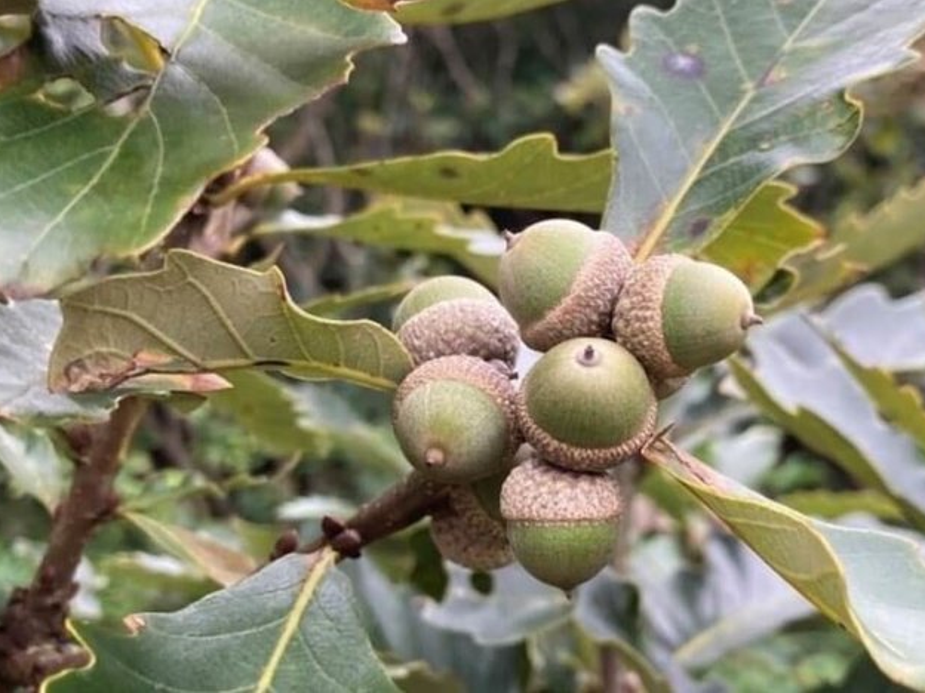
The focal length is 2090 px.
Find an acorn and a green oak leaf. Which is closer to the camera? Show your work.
Acorn: pixel (682, 316), depth ≈ 26.9 cm
Green oak leaf: pixel (472, 178), depth ≈ 32.7 cm
Compare the depths: 26.9 < 32.7
Closer to the camera: acorn
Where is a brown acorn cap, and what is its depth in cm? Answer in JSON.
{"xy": [562, 280], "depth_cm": 27.6}
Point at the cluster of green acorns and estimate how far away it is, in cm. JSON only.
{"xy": [561, 397], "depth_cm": 26.3}
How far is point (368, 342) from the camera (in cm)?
27.5
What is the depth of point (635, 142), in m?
0.317
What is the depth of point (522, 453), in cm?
27.8
